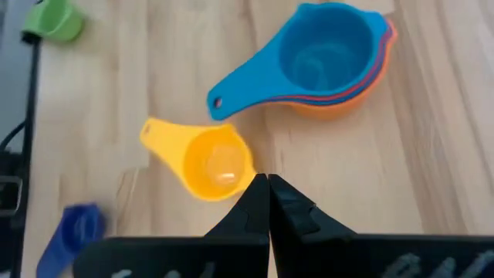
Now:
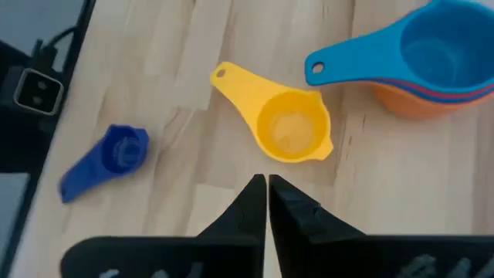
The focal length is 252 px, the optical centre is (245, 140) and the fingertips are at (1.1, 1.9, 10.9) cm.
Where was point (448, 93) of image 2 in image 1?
[333, 94]
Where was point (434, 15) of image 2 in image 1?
[305, 22]
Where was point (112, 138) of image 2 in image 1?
[69, 219]
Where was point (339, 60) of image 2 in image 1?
[233, 91]
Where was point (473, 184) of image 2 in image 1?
[406, 167]
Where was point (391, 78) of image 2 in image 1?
[280, 95]
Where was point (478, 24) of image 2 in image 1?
[344, 19]
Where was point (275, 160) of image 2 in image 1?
[208, 201]
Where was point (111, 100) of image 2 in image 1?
[67, 181]
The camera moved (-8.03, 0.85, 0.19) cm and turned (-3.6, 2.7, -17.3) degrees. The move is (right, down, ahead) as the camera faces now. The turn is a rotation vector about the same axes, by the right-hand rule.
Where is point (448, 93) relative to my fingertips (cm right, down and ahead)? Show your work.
Match in image 1: (333, 94)
Lens distortion: small
Without the rotation = (333, 94) rotated by (3.6, -2.7, 17.3) degrees = (333, 105)
Parallax in x = 333 - 448 = -115 px
Pixels from centre = 333 - 245 = 88 px
Depth = (focal length · move right - pixels from centre · move ahead) / parallax = (252 · (-8.03) - 88 · 0.19) / (-115) = (-2023.56 - 16.72) / (-115) = -2040.28 / (-115) = 17.7 cm
Right of the camera ≈ 14.5 cm
Down from the camera ≈ -3.3 cm
From the fingertips = (right, down, depth) - fingertips = (14.5, -3.3, 17.7) - (1.1, 1.9, 10.9) = (13.4, -5.2, 6.8) cm
Would the fingertips close on that exact spot? no
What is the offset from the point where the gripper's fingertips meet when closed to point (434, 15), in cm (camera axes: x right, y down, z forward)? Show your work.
Match in image 1: (305, 22)
Lens distortion: small
Without the rotation = (305, 22) rotated by (3.6, -2.7, 17.3) degrees = (329, 26)
Parallax in x = 329 - 434 = -105 px
Pixels from centre = 329 - 245 = 84 px
Depth = (focal length · move right - pixels from centre · move ahead) / parallax = (252 · (-8.03) - 84 · 0.19) / (-105) = (-2023.56 - 15.96) / (-105) = -2039.52 / (-105) = 19.4 cm
Right of the camera ≈ 14.8 cm
Down from the camera ≈ -9.8 cm
From the fingertips = (right, down, depth) - fingertips = (14.8, -9.8, 19.4) - (1.1, 1.9, 10.9) = (13.7, -11.7, 8.5) cm
Would the fingertips close on that exact spot? no
